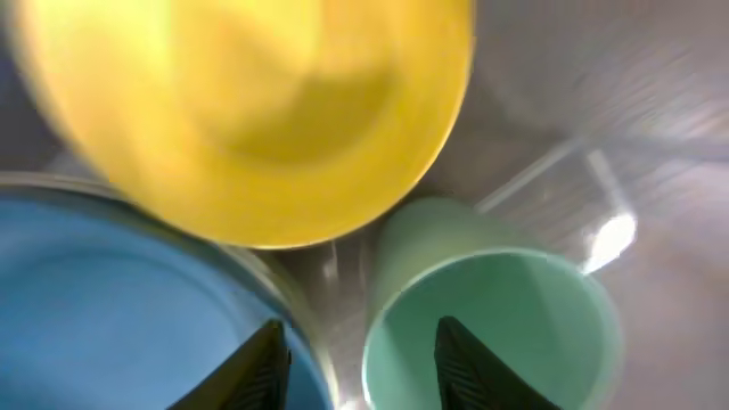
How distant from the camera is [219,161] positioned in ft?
0.479

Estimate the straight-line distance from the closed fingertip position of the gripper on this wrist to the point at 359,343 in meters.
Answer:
0.128

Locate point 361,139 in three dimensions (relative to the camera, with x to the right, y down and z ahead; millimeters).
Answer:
(-2, -27, 149)

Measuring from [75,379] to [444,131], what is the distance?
0.705 ft

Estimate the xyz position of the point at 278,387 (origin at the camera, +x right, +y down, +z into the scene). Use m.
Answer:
(-0.020, 0.042, 0.085)

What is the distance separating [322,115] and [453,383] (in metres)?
0.115

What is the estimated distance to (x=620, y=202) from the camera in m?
0.193

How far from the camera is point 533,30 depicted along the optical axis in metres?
0.165

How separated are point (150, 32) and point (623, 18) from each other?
0.657 feet

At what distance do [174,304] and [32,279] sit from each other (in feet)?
0.195

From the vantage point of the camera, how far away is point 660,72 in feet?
0.567

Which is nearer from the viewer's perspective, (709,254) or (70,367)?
(70,367)

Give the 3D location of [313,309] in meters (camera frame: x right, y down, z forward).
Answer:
(-0.029, 0.058, 0.206)

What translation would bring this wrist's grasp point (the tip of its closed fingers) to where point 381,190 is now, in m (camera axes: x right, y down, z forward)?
(0.006, -0.039, 0.026)

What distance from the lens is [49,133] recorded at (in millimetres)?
171

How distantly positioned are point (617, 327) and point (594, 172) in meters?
0.101

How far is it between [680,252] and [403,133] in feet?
0.604

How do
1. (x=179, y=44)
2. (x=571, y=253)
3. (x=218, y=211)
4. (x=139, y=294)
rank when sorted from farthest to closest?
(x=571, y=253), (x=139, y=294), (x=179, y=44), (x=218, y=211)

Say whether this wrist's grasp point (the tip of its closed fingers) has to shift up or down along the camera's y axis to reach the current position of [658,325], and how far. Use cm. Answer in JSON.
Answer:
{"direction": "down", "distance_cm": 3.8}

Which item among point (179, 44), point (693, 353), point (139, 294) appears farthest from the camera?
point (693, 353)

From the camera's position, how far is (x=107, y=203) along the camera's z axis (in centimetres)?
14.6

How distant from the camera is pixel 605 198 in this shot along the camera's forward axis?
0.192 metres

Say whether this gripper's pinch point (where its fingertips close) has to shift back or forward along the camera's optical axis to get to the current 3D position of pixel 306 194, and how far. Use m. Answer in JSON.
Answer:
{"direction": "forward", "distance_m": 0.042}

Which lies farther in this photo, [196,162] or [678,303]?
[678,303]

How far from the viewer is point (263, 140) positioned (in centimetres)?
15.6

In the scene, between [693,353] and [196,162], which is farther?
[693,353]

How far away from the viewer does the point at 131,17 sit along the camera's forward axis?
132 millimetres
